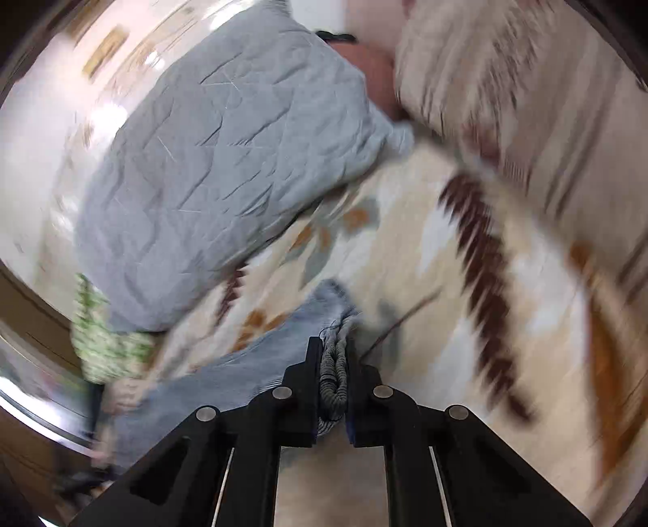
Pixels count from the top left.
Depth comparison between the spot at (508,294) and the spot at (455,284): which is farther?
Of the spot at (508,294) and the spot at (455,284), the one with the larger depth is the spot at (455,284).
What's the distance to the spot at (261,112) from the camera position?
The distance from the camera to the spot at (261,112) comes out to 26.0 cm.
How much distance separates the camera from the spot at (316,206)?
The range from the camera to the spot at (316,206) is 32.7 cm.
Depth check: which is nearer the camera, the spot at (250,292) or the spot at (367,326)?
The nearer to the camera, of the spot at (250,292) and the spot at (367,326), is the spot at (367,326).
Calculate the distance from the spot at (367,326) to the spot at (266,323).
The distance separating the spot at (367,326) and the spot at (266,323) is roughly 12.2 cm.
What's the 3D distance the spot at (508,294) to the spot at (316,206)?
The spot at (316,206) lies at a distance from the spot at (508,294) of about 25.9 cm.
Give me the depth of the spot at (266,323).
From the lens, the spot at (266,323) is about 26.4 cm away.
